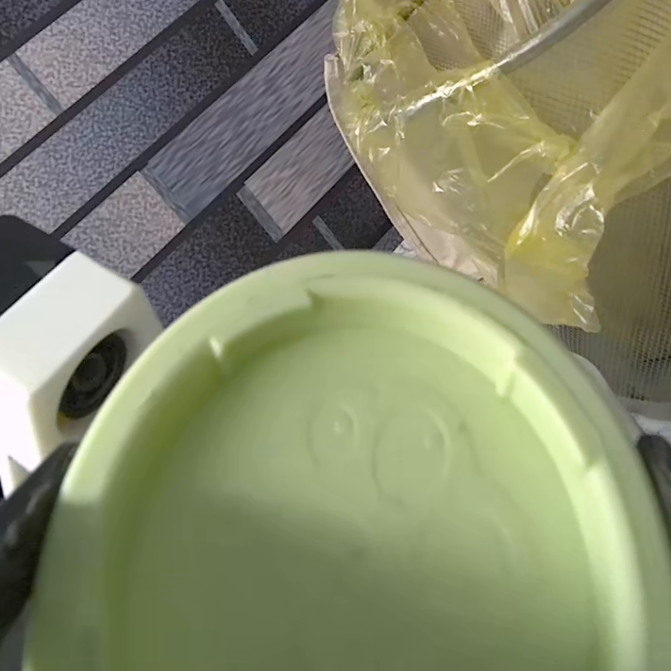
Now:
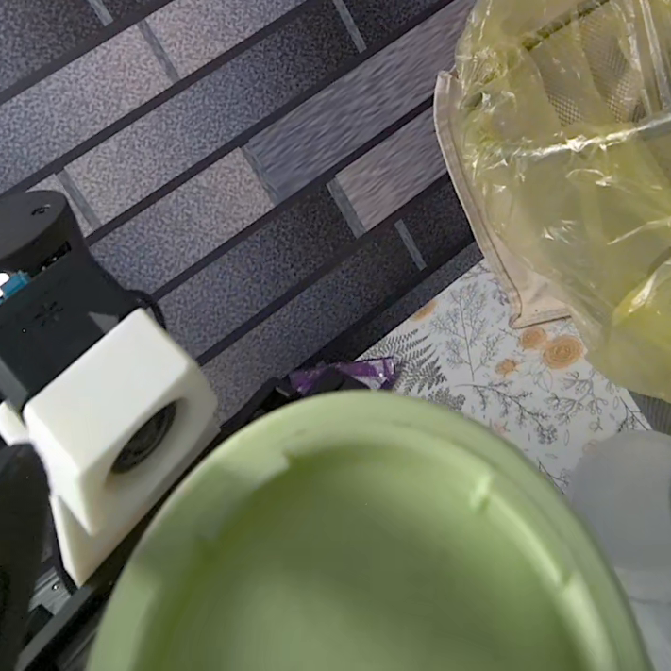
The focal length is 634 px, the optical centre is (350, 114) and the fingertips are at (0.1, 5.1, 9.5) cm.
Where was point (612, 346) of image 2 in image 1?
[509, 282]
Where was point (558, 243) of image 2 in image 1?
[448, 194]
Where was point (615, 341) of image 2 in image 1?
[511, 275]
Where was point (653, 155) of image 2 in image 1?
[516, 87]
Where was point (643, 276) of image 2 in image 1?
[525, 206]
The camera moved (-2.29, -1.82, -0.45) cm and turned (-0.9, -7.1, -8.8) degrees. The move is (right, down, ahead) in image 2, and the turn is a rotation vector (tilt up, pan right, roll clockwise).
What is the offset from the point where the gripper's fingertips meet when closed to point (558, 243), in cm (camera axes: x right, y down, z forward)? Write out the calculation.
Match in image 1: (448, 194)
Lens distortion: small
With the camera's turn undone = (448, 194) rotated by (0.9, 7.1, 8.8) degrees = (517, 206)
Shift in x = 517 - 558 = -41 px
Pixels from centre = 517 - 350 = 167 px
Depth = (focal length * move right - pixels from centre * move ahead) / shift = (634 * (-2.29) - 167 * (-0.45)) / (-41) = (-1451.86 - (-75.15)) / (-41) = -1376.71 / (-41) = 33.6 cm
Right of the camera ≈ 11.0 cm
Down from the camera ≈ 6.3 cm
Offset = (right, down, depth) - fingertips = (11.0, 6.3, 33.6) - (0.1, 5.1, 9.5) = (10.9, 1.2, 24.1) cm
If I closed now, would that point be between the fingertips? no
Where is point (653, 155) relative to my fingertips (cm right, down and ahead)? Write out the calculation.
Match in image 1: (516, 87)
Lens distortion: small
With the camera's turn undone = (516, 87) rotated by (0.9, 7.1, 8.8) degrees = (606, 109)
Shift in x = 606 - 653 = -47 px
Pixels from centre = 606 - 350 = 256 px
Depth = (focal length * move right - pixels from centre * move ahead) / shift = (634 * (-2.29) - 256 * (-0.45)) / (-47) = (-1451.86 - (-115.2)) / (-47) = -1336.66 / (-47) = 28.4 cm
Right of the camera = (x - centre x) * depth / focal length = (653 - 350) * 28.4 / 634 = 13.6 cm
Down from the camera = (y - centre y) * depth / focal length = (155 - 114) * 28.4 / 634 = 1.8 cm
Offset = (right, down, depth) - fingertips = (13.6, 1.8, 28.4) - (0.1, 5.1, 9.5) = (13.5, -3.3, 18.9) cm
If I closed now, would that point be between the fingertips? no
